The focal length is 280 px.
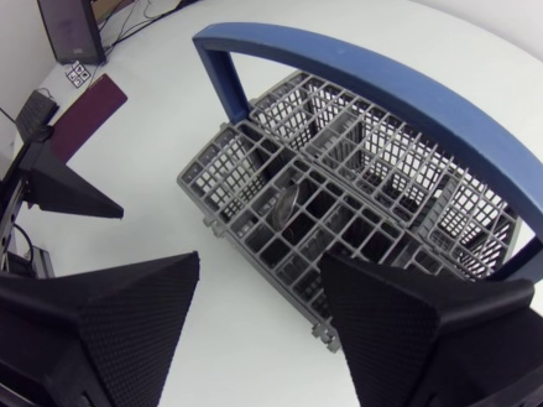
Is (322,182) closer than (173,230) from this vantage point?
Yes

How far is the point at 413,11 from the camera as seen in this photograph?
1.378 feet

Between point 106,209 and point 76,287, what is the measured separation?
0.155m

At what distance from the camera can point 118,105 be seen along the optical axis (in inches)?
20.20

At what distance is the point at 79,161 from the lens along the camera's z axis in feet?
1.545

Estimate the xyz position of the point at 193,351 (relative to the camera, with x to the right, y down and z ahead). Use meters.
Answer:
(-0.081, 0.160, 0.263)

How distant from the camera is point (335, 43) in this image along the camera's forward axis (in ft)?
0.285

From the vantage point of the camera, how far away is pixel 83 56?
692mm

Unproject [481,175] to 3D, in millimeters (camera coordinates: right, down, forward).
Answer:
(63, -7, 67)

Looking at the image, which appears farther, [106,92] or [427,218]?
[106,92]

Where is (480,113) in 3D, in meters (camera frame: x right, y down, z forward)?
(0.063, -0.026, 0.064)

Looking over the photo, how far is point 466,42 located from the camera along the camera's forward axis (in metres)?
0.352

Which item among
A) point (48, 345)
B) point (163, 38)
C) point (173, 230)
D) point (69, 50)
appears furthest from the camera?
point (69, 50)

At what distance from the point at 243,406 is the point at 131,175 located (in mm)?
359

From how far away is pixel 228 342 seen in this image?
0.261m

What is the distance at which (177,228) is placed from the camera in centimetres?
33.6

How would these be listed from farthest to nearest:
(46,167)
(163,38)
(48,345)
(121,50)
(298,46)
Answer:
(121,50) → (163,38) → (46,167) → (298,46) → (48,345)

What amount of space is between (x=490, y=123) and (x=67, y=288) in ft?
0.382

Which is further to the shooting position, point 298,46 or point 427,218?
point 427,218

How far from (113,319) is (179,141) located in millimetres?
388

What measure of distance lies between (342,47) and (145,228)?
340mm

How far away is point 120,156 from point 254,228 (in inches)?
14.63

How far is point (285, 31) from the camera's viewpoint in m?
0.099
